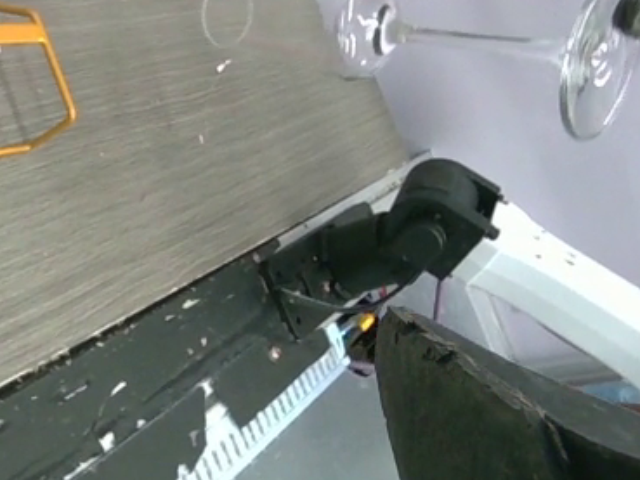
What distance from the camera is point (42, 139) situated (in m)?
0.44

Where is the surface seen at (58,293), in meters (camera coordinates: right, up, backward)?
(-0.158, -0.033, -0.433)

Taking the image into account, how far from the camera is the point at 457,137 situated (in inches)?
36.44

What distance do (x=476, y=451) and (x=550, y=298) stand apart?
51.8cm

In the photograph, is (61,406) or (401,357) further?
(61,406)

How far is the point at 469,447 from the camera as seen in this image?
11.2cm

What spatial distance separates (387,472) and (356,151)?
321mm

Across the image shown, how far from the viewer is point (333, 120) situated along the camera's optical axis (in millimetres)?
779

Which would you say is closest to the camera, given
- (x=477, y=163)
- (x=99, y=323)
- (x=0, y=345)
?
(x=0, y=345)

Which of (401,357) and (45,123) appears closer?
(401,357)

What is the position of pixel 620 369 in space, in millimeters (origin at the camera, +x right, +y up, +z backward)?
(219, -97, -616)

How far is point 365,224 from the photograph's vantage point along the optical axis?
0.65m

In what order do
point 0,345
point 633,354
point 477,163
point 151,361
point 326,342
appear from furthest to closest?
point 477,163 → point 326,342 → point 633,354 → point 151,361 → point 0,345

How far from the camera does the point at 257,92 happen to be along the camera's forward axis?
68.0 centimetres

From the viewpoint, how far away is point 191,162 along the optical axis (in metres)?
0.57

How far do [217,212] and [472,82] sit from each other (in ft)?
1.42

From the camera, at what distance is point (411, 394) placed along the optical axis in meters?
0.14

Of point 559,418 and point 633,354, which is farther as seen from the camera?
point 633,354

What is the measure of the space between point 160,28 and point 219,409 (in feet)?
0.99

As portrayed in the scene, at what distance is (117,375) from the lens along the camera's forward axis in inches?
17.93

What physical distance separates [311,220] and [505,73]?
1.074 ft

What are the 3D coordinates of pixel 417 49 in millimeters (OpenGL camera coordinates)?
(108, 222, -906)

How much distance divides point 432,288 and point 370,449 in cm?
24.4
